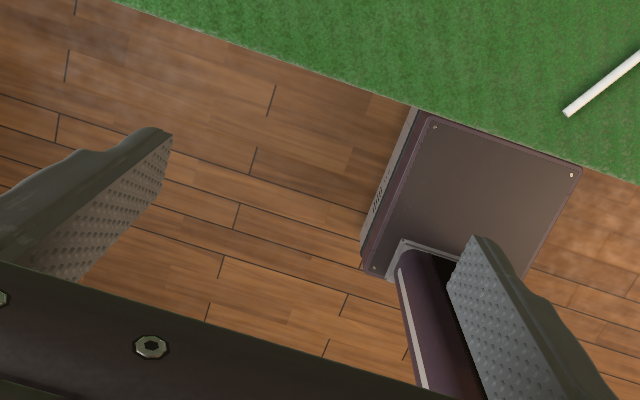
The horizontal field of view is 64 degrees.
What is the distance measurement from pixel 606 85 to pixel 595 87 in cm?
1.2

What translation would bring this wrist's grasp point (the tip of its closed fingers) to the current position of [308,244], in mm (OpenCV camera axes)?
(-33, 129, 1359)

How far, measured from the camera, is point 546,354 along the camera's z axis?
0.122 metres

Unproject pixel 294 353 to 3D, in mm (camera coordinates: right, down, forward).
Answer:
(-4, 22, 74)

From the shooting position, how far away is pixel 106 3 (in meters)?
1.315

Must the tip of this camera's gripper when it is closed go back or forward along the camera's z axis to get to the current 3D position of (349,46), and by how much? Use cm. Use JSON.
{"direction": "forward", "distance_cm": 45.8}

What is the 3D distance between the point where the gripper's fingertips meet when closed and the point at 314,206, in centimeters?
131.4

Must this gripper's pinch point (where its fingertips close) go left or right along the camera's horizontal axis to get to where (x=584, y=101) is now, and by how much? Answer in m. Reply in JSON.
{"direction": "right", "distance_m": 0.335}

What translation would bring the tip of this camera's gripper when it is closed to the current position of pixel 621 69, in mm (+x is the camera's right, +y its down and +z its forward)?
(373, -166, 447)

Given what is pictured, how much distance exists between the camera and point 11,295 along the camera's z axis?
66mm

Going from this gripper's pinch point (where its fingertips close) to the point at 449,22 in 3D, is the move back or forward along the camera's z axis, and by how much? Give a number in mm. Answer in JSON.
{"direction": "forward", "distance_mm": 444}

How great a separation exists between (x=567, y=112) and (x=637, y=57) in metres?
0.099

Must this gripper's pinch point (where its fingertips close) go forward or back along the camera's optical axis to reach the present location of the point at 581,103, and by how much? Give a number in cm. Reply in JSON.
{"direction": "forward", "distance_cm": 46.2}

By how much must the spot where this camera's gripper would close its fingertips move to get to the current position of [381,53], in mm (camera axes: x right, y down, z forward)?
(79, -189, 460)

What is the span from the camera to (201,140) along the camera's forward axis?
1.439 meters

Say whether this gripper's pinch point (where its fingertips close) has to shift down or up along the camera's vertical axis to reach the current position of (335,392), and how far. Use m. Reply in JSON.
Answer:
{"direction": "down", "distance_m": 0.021}

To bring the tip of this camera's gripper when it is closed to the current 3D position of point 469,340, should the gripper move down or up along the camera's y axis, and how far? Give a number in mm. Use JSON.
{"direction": "down", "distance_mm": 39}

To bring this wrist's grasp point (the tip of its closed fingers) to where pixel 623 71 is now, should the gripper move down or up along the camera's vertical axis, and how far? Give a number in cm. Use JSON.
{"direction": "up", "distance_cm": 16.3}

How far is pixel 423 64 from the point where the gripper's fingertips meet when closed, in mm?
513
